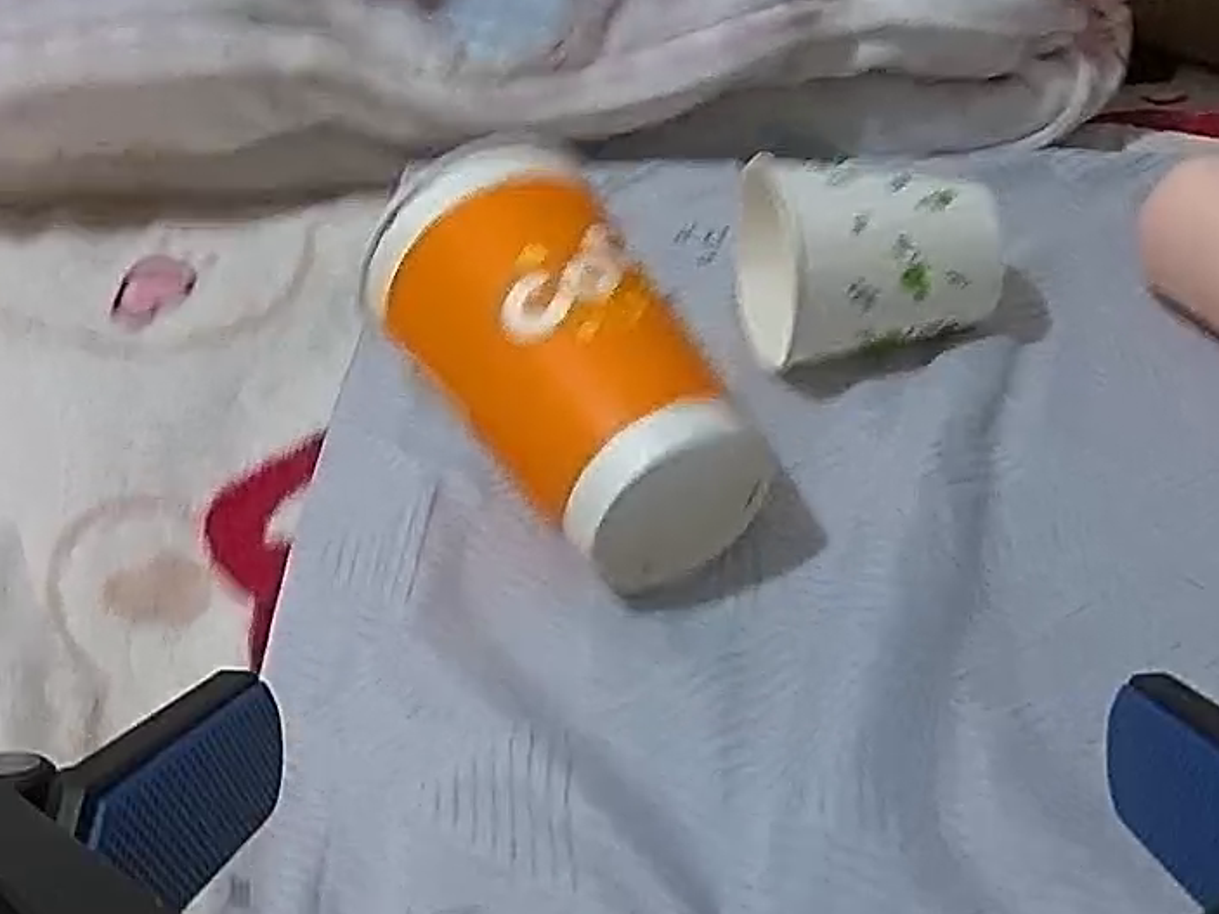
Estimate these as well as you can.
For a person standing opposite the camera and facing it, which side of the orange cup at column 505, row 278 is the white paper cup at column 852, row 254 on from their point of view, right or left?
left
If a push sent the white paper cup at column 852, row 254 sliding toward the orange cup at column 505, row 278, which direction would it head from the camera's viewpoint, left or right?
left
